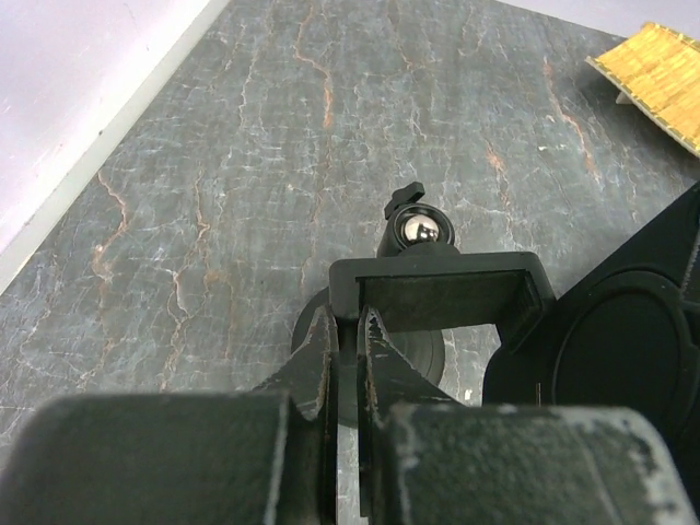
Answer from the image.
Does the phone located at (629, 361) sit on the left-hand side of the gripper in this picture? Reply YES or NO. NO
